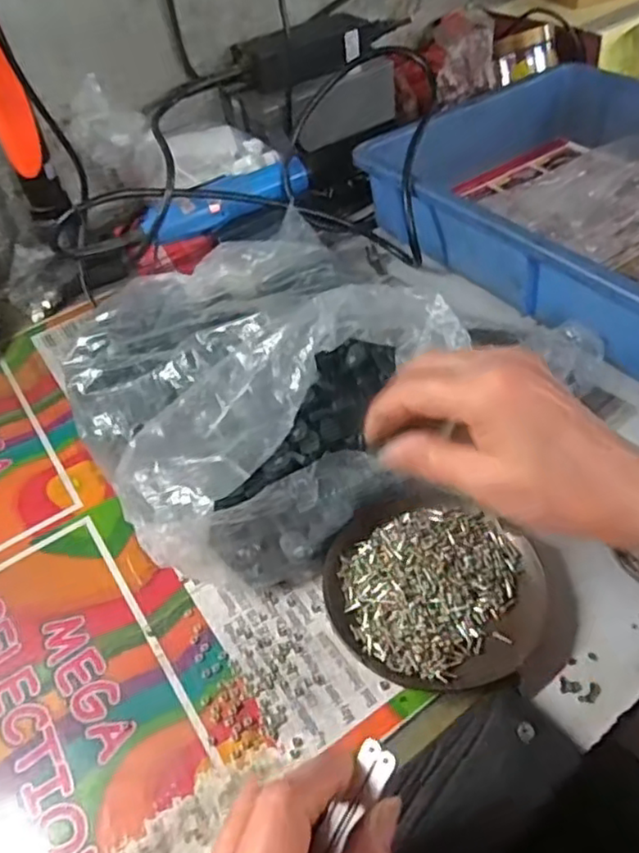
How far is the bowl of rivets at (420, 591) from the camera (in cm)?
35.1
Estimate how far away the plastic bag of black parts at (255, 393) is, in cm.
45.2
